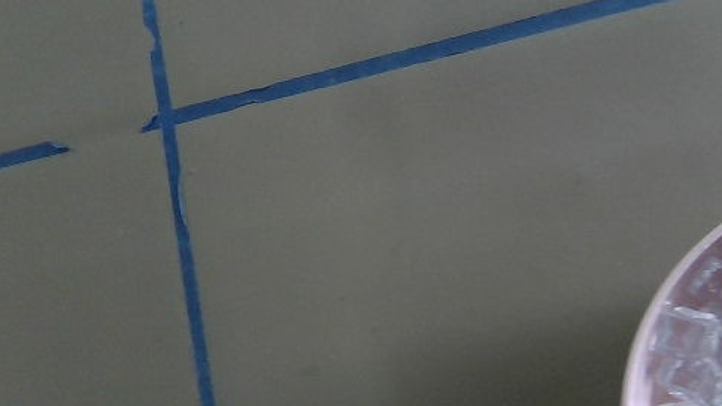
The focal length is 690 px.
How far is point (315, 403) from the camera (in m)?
0.417
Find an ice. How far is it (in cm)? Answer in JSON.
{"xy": [685, 330], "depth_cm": 31.8}
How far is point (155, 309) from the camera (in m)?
0.441
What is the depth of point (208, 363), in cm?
43.3
